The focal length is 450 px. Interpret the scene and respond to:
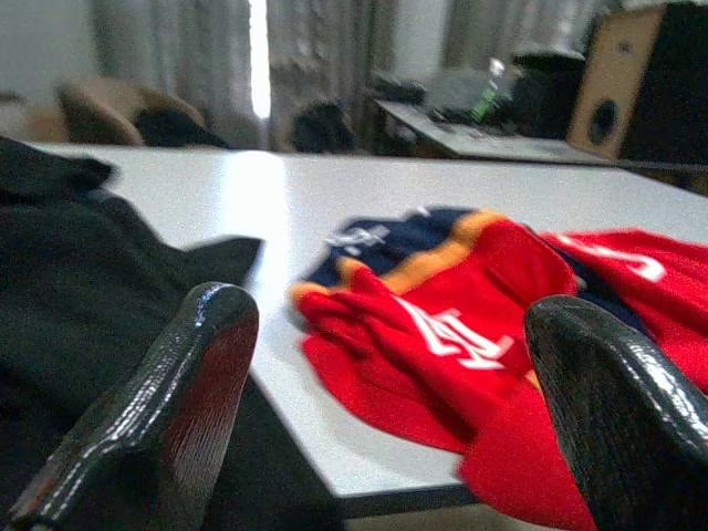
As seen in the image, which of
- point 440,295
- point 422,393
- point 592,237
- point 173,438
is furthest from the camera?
point 592,237

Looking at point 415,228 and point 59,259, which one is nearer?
point 59,259

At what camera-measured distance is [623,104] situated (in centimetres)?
107.6

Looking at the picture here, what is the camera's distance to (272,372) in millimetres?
260

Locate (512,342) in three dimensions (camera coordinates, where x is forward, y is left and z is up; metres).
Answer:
(0.249, -0.087, -0.043)

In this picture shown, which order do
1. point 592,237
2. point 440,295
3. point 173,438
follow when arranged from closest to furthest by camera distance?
point 173,438 → point 440,295 → point 592,237

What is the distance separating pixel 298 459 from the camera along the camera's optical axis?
0.20 metres

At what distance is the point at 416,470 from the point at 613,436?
155mm

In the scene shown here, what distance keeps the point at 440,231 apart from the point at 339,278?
9.4cm

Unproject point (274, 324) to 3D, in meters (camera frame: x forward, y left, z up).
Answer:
(0.306, 0.057, -0.041)

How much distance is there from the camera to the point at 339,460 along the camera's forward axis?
209mm

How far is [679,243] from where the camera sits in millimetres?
426

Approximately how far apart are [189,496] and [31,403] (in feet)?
0.47

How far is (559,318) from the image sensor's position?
0.277ft

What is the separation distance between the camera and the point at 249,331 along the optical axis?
9.4cm

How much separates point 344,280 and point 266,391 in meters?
0.10

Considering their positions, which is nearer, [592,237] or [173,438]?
[173,438]

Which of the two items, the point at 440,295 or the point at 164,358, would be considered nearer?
the point at 164,358

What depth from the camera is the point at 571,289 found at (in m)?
0.27

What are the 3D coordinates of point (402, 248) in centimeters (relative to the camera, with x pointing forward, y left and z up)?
(34.8, -3.4, 1.3)

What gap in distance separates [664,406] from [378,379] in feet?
0.60

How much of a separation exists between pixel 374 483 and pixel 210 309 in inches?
6.12

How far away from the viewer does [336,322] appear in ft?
0.91
